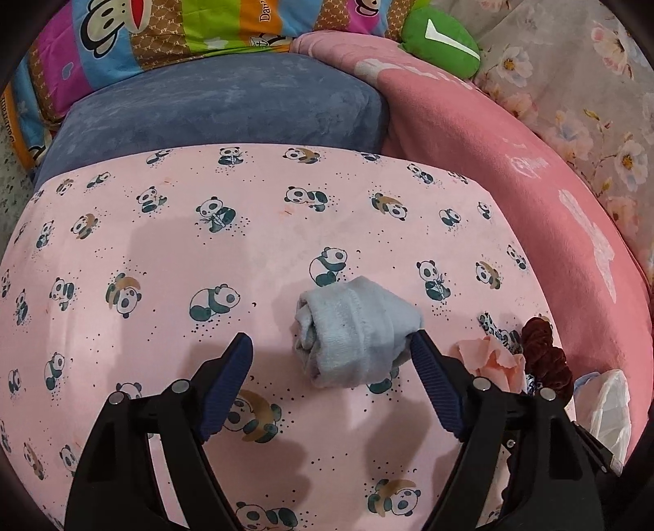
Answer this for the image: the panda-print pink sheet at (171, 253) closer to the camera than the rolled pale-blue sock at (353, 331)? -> No.
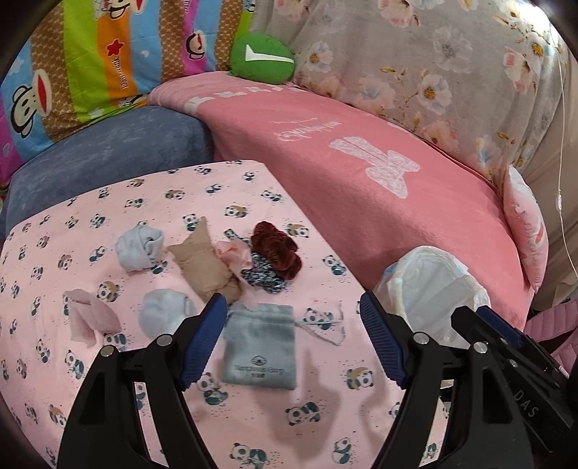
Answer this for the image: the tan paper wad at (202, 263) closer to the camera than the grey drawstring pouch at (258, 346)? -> No.
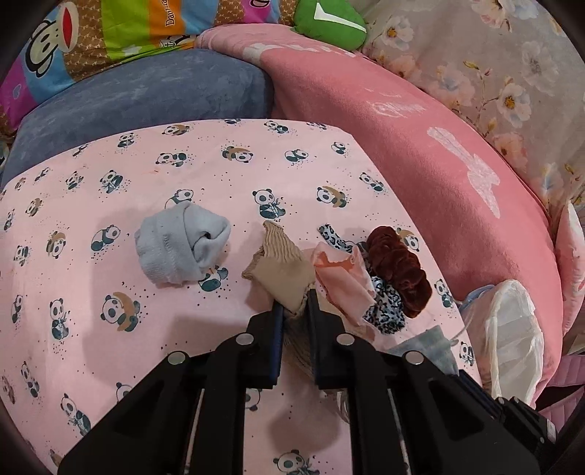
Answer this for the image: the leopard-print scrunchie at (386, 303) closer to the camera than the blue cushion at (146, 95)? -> Yes.
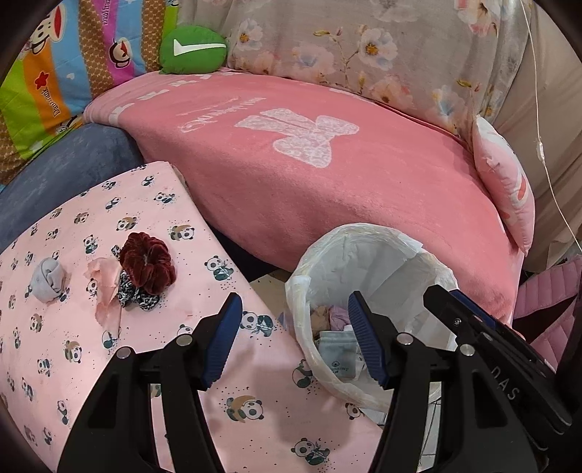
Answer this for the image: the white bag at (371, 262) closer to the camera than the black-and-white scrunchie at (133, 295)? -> No.
